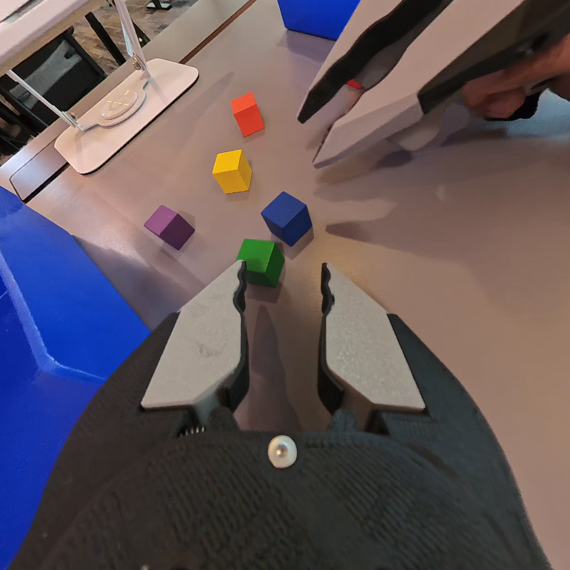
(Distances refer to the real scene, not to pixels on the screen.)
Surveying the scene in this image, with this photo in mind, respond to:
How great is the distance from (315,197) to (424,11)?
11.3cm

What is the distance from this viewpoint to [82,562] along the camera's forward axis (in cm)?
3.7

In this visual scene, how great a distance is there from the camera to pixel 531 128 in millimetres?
174

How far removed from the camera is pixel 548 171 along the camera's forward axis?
0.158 m

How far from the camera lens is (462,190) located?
16.9 centimetres

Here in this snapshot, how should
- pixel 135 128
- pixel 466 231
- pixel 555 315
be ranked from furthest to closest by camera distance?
pixel 135 128 > pixel 466 231 > pixel 555 315

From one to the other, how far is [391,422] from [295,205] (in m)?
0.147

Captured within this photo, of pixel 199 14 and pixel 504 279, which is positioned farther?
pixel 199 14

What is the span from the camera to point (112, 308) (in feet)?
0.546

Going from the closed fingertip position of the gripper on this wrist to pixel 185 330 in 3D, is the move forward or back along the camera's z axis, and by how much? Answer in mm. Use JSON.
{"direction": "back", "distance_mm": 68}

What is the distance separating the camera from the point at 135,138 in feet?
1.077

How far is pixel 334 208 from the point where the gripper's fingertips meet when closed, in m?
0.074

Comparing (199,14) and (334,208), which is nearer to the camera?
(334,208)

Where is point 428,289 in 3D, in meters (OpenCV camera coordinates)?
(0.090, 0.003, 0.150)

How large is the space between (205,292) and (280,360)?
0.255ft

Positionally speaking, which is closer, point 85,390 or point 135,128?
point 85,390

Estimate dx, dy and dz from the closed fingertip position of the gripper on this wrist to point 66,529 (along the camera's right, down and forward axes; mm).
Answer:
(-38, 58, -110)

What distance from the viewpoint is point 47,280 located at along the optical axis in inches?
4.82

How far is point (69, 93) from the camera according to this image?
1311 millimetres

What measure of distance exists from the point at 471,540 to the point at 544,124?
0.258m

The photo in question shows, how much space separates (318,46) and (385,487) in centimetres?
41.5

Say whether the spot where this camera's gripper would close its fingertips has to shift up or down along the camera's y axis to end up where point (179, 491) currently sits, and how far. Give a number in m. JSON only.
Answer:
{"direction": "down", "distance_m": 0.053}

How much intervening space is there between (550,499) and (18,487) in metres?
0.313

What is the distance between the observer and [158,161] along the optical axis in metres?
0.290

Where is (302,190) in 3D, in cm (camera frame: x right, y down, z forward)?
(1.6, -8.3, 21.0)

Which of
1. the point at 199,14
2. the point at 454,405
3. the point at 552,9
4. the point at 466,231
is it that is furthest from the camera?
the point at 199,14

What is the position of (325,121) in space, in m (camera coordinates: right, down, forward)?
(0.040, -0.162, 0.237)
